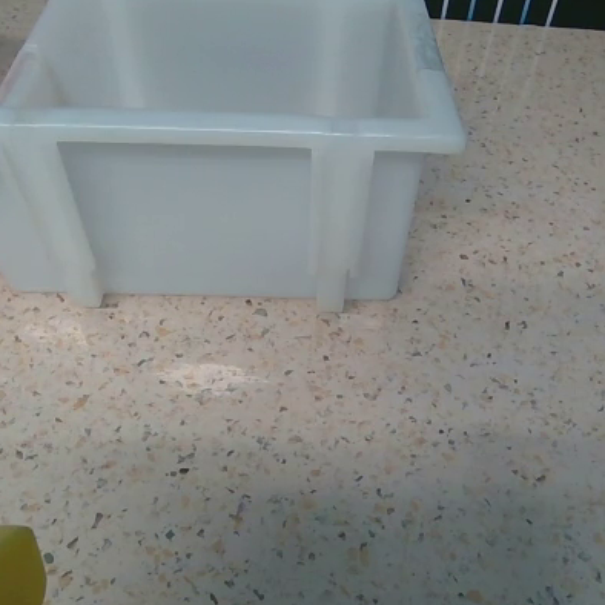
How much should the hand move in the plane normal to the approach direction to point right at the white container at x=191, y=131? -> left by 4.0 cm and up by 4.9 cm
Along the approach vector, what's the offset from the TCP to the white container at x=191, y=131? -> 10.5 cm
